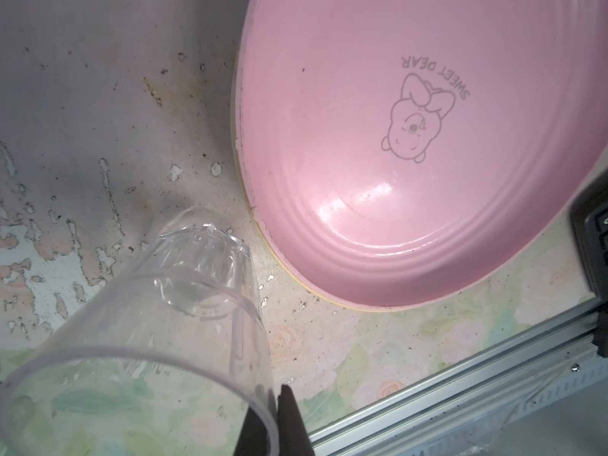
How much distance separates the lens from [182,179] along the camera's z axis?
0.146 metres

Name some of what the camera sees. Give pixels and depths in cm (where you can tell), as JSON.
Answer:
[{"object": "pink plate", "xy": [408, 198], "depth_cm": 16.9}, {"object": "glass", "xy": [152, 323]}]

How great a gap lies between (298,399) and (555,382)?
0.313m

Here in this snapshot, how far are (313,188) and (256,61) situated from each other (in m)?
0.064

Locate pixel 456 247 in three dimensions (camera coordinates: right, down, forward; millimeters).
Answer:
(100, 14, 187)

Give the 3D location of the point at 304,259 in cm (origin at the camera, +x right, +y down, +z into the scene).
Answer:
(-0.1, 1.8, 15.1)

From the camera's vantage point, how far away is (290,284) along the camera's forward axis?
0.188m

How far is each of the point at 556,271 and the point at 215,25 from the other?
1.093 ft

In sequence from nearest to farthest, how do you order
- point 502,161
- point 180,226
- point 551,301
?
point 180,226 < point 502,161 < point 551,301

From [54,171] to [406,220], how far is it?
20.7cm

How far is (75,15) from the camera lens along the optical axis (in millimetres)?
113

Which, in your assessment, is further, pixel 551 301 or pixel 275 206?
pixel 551 301

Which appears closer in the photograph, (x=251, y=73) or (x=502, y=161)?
(x=251, y=73)

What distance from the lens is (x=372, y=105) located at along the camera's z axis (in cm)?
14.4

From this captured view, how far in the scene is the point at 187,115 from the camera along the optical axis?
0.138 metres

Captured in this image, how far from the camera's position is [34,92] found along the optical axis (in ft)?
0.374

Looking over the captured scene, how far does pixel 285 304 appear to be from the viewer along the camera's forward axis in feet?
0.627

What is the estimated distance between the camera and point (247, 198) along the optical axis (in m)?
0.120
